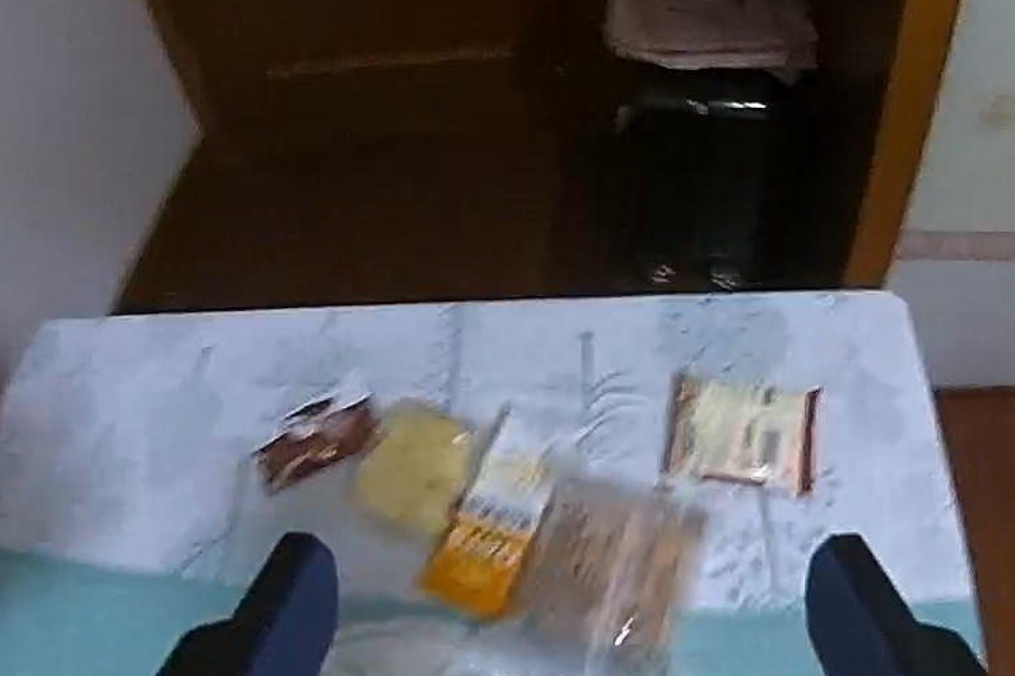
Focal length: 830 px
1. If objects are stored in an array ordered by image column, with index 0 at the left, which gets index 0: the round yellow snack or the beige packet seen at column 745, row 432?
the round yellow snack
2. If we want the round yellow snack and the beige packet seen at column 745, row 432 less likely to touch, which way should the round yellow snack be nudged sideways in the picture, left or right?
left
